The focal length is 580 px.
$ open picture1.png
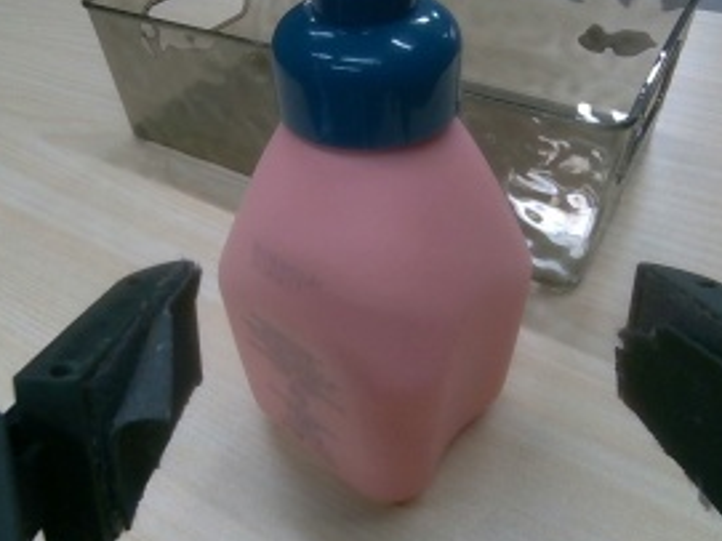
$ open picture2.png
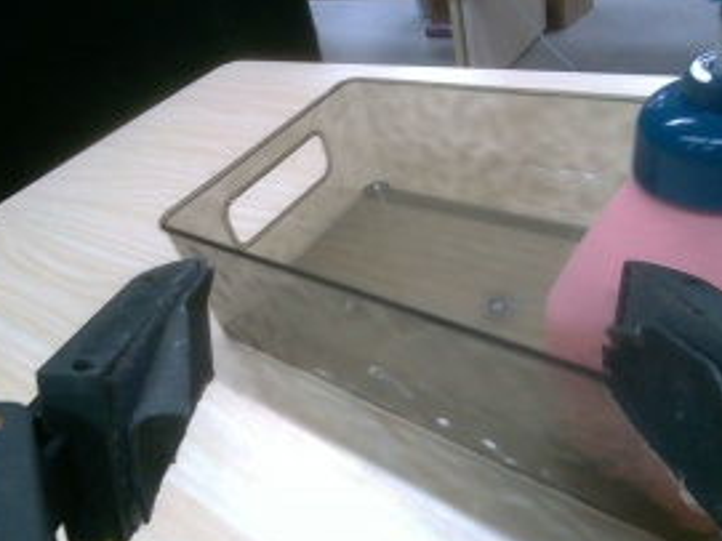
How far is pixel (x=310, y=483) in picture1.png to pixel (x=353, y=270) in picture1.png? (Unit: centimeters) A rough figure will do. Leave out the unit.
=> 9
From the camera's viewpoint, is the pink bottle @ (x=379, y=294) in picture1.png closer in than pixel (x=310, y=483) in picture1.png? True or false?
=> true
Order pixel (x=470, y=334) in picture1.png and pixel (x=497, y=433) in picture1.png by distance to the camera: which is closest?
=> pixel (x=470, y=334) in picture1.png
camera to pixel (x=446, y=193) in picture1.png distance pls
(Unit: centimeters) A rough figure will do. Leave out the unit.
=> 12
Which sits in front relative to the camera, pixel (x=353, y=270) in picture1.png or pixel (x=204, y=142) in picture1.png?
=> pixel (x=353, y=270) in picture1.png
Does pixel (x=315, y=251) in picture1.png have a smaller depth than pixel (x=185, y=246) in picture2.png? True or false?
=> true
